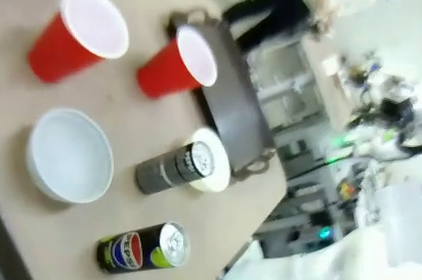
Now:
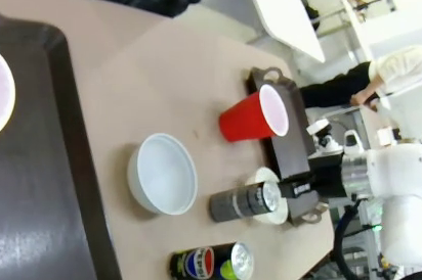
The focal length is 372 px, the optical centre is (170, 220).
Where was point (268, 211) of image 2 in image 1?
[202, 176]
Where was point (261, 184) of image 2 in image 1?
[190, 147]
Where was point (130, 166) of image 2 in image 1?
[27, 154]
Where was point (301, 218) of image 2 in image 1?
[246, 169]
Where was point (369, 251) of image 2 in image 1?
[326, 185]
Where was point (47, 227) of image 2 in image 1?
out of view
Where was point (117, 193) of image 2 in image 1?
[19, 187]
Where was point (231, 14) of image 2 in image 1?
out of view
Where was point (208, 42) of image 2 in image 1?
out of view
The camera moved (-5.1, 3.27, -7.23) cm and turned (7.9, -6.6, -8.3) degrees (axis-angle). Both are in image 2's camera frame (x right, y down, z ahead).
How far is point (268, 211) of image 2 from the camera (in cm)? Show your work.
Same point in image 1: (202, 176)
Lens distortion: small
With the camera's turn undone = (202, 176) rotated by (-7.9, 6.6, 8.3) degrees = (248, 235)
Disparity in y = 235 - 211 = 24 px
Pixels from centre = 235 - 220 = 15 px
Depth = (focal length * move down - pixels from centre * move ahead) / disparity = (372 * 3.27 - 15 * (-7.23)) / 24 = (1216.44 - (-108.45)) / 24 = 1324.89 / 24 = 55.2 cm
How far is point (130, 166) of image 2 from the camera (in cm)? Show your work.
Same point in image 1: (27, 154)
Lens distortion: too large to triangulate
Depth: about 46.6 cm
